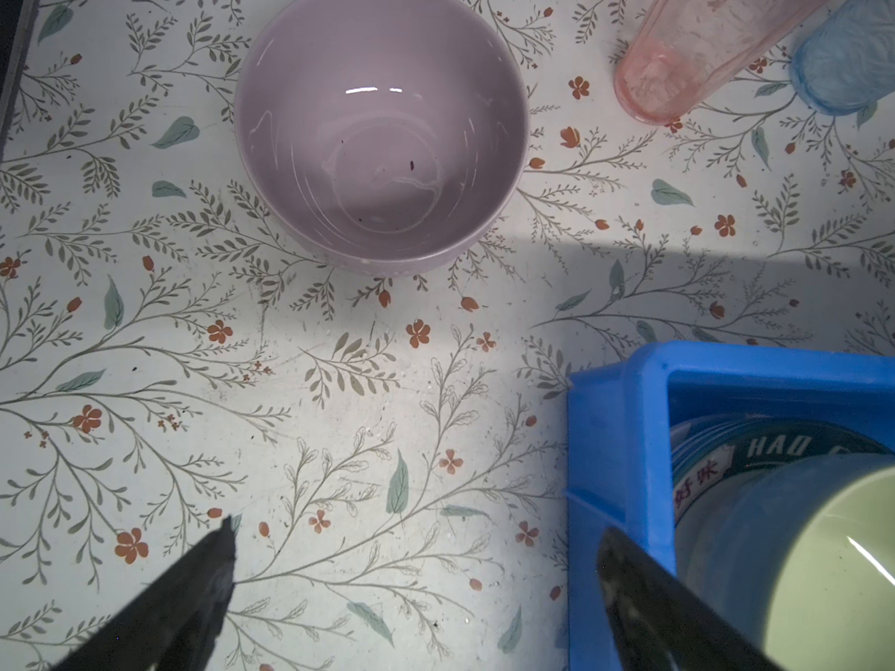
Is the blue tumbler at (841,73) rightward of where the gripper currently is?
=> Yes
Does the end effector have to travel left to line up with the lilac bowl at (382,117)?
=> Yes
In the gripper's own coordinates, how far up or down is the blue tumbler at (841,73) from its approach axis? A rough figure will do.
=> Up by 12 cm
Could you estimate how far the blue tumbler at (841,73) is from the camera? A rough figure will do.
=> 26 cm
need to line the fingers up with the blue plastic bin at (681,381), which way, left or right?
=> Right
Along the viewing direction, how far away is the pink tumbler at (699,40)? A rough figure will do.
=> 22 cm
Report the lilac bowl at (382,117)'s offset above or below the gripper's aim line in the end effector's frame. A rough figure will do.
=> Up by 10 cm
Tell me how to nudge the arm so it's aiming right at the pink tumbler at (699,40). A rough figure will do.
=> Right by 17 cm / up by 13 cm
